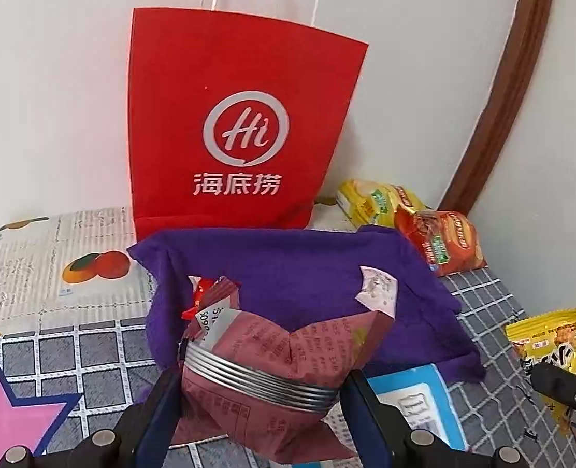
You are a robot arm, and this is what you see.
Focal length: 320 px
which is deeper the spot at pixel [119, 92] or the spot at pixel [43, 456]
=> The spot at pixel [119, 92]
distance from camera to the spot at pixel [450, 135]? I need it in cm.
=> 60.8 cm
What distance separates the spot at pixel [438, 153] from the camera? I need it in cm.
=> 62.9 cm
